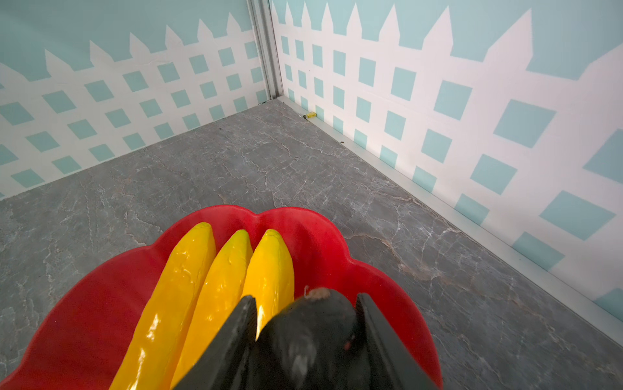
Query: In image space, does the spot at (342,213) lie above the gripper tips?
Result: Yes.
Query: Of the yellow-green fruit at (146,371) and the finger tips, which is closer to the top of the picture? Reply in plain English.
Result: The finger tips are closer to the top edge than the yellow-green fruit at (146,371).
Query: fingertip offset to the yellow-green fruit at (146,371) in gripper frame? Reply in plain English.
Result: 3.6 inches left, 2.3 inches down and 0.3 inches forward to reach the yellow-green fruit at (146,371).
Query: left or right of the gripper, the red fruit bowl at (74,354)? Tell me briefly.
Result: Left, judging by the image.
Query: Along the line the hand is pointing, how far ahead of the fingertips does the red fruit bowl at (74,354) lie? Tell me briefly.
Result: About 0.9 inches, forward only.
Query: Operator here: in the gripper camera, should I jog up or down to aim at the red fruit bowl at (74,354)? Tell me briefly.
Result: Down from the camera's view.
